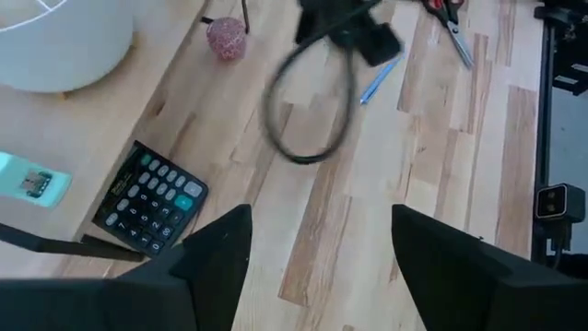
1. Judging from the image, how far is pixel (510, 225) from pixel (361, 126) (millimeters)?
262 mm.
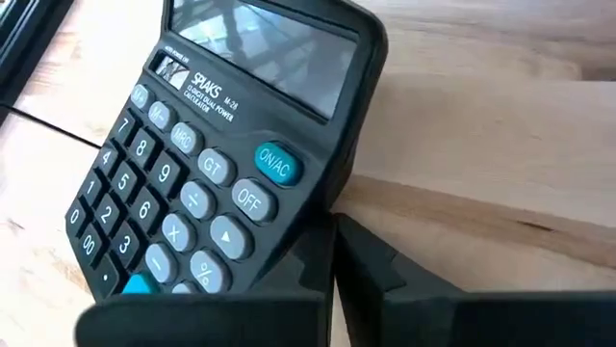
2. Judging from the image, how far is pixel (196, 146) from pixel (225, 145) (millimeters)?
11 mm.
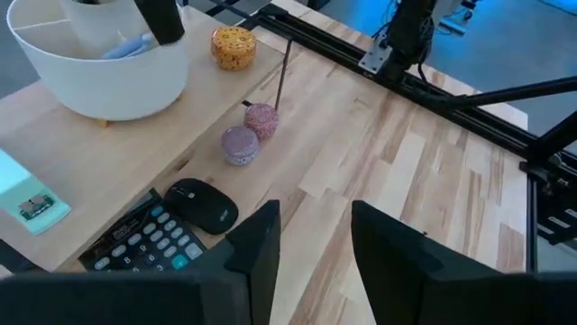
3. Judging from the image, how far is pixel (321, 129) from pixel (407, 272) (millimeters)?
550 mm.
